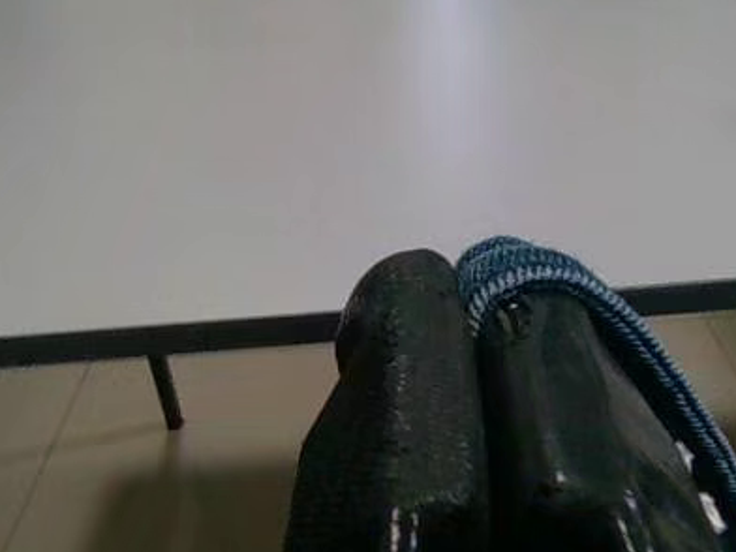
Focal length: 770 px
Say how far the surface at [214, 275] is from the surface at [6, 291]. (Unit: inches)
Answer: 3.5 inches
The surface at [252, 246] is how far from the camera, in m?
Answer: 0.342 metres
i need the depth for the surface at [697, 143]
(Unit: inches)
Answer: 15.1 inches
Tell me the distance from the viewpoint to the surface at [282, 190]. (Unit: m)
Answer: 0.385 metres
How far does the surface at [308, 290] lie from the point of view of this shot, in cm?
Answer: 31.1 centimetres
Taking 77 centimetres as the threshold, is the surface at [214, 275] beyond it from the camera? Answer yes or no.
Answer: No
